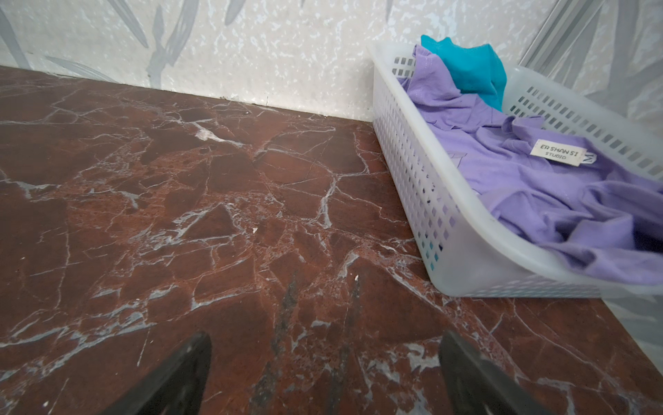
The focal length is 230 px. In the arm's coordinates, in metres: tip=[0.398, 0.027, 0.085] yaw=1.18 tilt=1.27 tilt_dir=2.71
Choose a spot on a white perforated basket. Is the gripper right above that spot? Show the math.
White perforated basket: pixel (487, 263)
Where the gripper would land: (304, 387)
Error right in the picture ~ 0.103 m
Error up in the picture ~ 0.047 m
Picture right, in the arm's axes = (cos(yaw), sin(yaw)) = (cos(1.18), sin(1.18)) = (0.381, 0.925)
Picture up, in the arm's axes = (-sin(yaw), cos(yaw)) = (-0.925, 0.381)
Move = error right * picture right + error up * picture up = 0.103 * (0.381, 0.925) + 0.047 * (-0.925, 0.381) = (-0.004, 0.113) m
New position = tip + move = (0.398, 0.027) + (-0.004, 0.113) = (0.394, 0.140) m
Distance to move = sqrt((-0.004)**2 + 0.113**2) = 0.113 m
Lined up (within 0.02 m)? 0.113 >= 0.02, so no
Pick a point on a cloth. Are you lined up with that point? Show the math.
Cloth: pixel (475, 66)
Where the gripper would land: (304, 387)
Error right in the picture ~ 0.210 m
Error up in the picture ~ 0.322 m
Picture right, in the arm's axes = (cos(yaw), sin(yaw)) = (cos(1.18), sin(1.18)) = (0.381, 0.925)
Picture up, in the arm's axes = (-sin(yaw), cos(yaw)) = (-0.925, 0.381)
Move = error right * picture right + error up * picture up = 0.210 * (0.381, 0.925) + 0.322 * (-0.925, 0.381) = (-0.218, 0.317) m
New position = tip + move = (0.398, 0.027) + (-0.218, 0.317) = (0.180, 0.344) m
Distance to move = sqrt((-0.218)**2 + 0.317**2) = 0.385 m
Lined up (within 0.02 m)? 0.385 >= 0.02, so no
